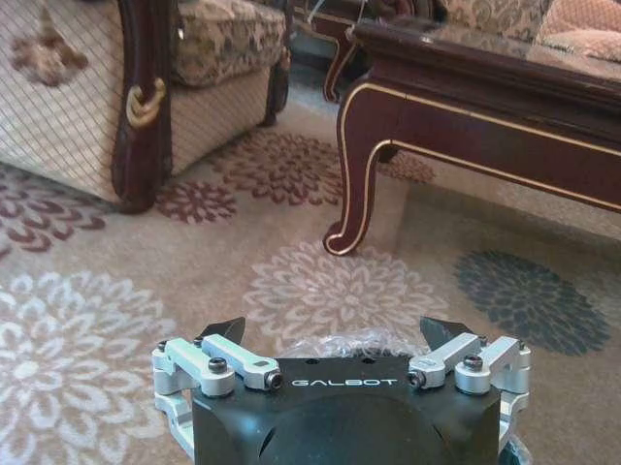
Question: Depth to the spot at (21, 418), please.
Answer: 52.7 cm

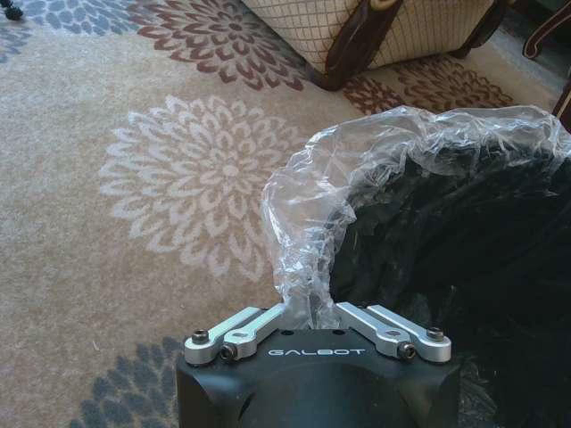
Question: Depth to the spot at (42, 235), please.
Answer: 50.0 cm

